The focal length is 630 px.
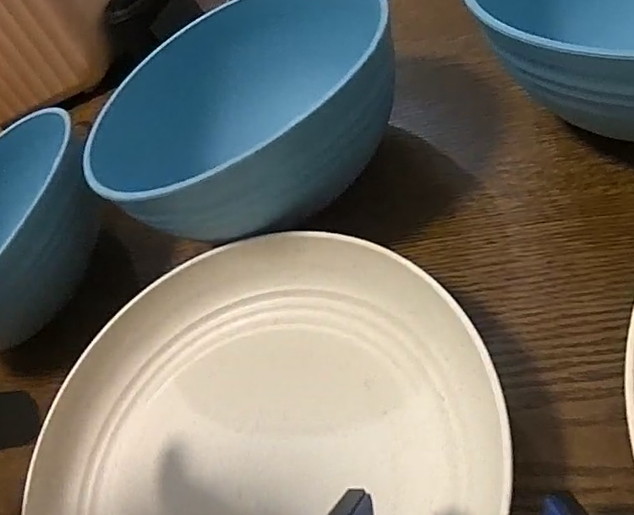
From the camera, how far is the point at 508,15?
254mm

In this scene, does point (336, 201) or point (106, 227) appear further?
point (106, 227)

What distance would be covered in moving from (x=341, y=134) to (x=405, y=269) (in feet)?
0.19

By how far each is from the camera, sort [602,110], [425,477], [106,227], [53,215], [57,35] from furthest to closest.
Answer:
[57,35], [106,227], [53,215], [602,110], [425,477]

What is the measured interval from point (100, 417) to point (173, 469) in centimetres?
4.4

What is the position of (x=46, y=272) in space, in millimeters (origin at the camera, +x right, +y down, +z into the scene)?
(-131, 3, 285)

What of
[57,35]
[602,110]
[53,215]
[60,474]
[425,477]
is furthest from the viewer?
[57,35]

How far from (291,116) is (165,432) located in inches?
6.61

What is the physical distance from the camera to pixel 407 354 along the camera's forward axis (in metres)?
0.20

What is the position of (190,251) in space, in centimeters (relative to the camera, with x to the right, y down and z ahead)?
(-6.4, -0.4, 31.3)

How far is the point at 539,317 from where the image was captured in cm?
20.8

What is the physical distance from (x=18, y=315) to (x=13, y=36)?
0.937ft

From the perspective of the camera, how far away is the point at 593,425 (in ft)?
0.57

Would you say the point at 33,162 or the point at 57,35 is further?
the point at 57,35

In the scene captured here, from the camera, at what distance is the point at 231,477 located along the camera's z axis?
21.7 cm

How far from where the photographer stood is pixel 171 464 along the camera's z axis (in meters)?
0.23

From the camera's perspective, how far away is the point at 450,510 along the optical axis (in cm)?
16.8

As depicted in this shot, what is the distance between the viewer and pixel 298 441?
0.21 meters

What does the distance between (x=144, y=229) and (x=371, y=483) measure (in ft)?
0.69

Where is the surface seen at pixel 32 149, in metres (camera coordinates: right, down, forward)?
(-0.179, -0.071, 0.360)

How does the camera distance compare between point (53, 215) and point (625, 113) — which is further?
point (53, 215)

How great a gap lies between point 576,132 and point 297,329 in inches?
5.71

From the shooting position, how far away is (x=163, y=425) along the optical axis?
242 mm
